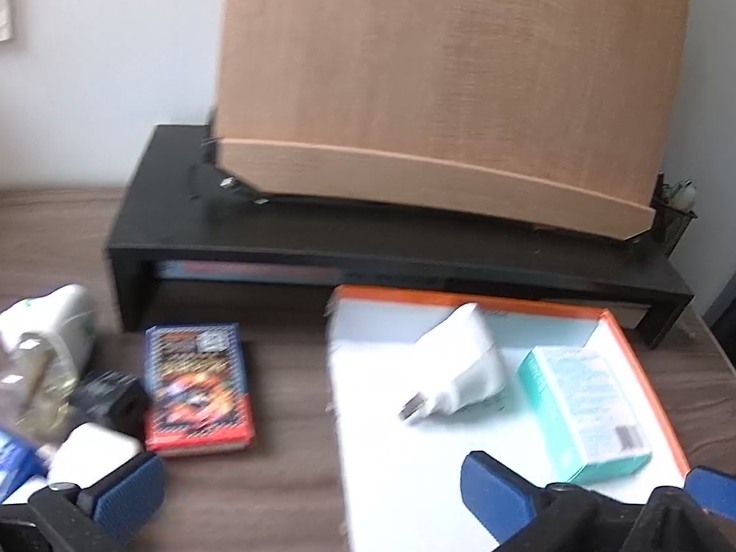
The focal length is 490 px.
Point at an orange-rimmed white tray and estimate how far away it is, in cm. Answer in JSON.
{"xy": [653, 403], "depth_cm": 28.9}
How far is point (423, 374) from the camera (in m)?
0.299
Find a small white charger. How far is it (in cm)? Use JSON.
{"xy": [92, 455], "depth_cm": 23.6}
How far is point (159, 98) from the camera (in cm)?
40.7
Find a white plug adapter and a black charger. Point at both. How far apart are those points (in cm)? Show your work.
White plug adapter: pixel (465, 365), depth ~ 29.0 cm
Black charger: pixel (112, 406), depth ~ 24.8 cm
Gap across the image ~ 20.2 cm
Depth gap = 29.0 - 24.8 = 4.2 cm
Distance = sqrt(gap across the image**2 + depth gap**2) = sqrt(20.2**2 + 4.2**2) = 20.6 cm
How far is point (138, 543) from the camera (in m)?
0.234
